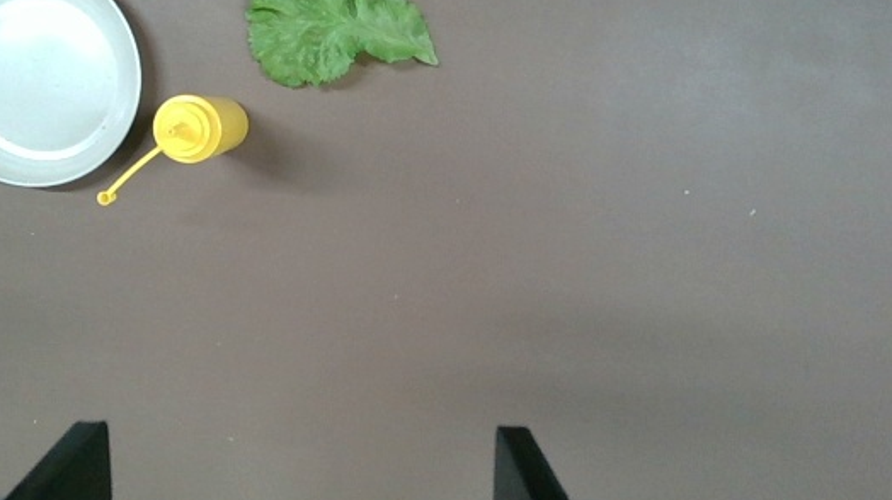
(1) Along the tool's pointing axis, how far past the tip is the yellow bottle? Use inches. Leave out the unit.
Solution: 11.6
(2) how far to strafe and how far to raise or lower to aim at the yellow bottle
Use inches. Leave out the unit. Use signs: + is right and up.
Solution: [-3.6, +3.0]
